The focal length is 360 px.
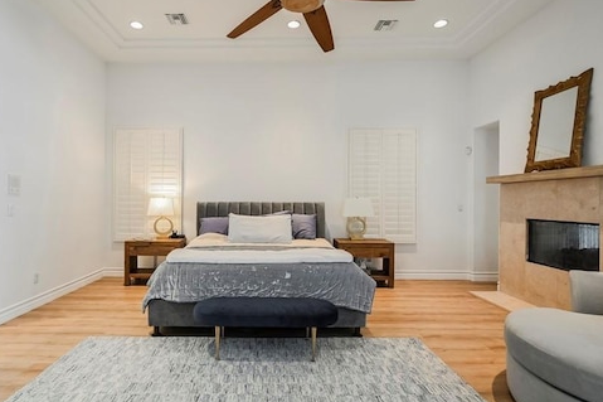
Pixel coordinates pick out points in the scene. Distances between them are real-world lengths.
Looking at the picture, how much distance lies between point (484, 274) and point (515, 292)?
99 centimetres

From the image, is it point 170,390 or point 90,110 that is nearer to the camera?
point 170,390

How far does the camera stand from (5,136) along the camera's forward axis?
3259 millimetres

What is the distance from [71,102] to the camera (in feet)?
14.4

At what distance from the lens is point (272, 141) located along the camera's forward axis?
219 inches

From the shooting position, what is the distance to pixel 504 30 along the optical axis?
482 centimetres

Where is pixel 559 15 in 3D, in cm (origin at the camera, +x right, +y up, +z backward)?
(263, 191, -405)

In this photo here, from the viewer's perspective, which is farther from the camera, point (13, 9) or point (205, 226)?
point (205, 226)

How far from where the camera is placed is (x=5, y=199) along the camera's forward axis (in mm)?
3278

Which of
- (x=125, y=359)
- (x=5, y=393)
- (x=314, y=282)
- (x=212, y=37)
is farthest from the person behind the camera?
(x=212, y=37)

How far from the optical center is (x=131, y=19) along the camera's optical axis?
420 centimetres

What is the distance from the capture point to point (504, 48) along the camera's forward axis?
4.95 m

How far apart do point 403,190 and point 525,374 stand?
3649 mm

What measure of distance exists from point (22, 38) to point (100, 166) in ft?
6.84

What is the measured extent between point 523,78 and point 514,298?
8.58 ft

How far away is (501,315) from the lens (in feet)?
13.3

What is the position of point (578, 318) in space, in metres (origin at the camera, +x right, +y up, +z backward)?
(1.65, -0.71, -2.38)

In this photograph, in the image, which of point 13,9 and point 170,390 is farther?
point 13,9

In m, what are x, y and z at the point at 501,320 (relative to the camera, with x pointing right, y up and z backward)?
(1.98, -1.20, -3.89)

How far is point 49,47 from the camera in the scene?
393 centimetres

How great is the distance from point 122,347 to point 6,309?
149cm

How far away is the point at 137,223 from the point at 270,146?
235cm

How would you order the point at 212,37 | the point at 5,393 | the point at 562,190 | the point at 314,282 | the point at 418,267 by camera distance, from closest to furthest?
the point at 5,393, the point at 314,282, the point at 562,190, the point at 212,37, the point at 418,267
